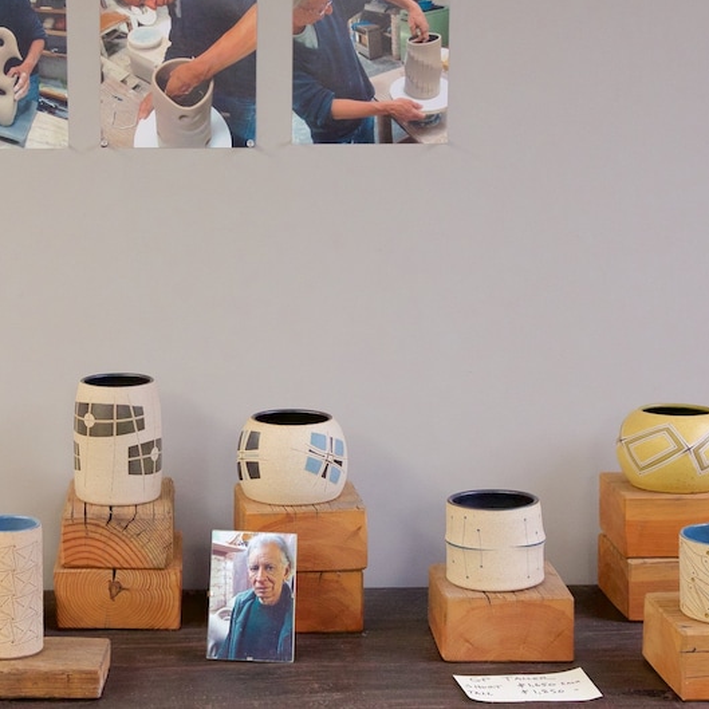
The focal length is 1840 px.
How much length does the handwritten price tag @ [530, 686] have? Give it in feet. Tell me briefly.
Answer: In the real world, the longest dimension of the handwritten price tag @ [530, 686] is about 0.5ft.
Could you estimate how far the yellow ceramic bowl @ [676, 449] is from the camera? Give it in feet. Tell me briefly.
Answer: The range from the camera to the yellow ceramic bowl @ [676, 449] is 7.7ft.
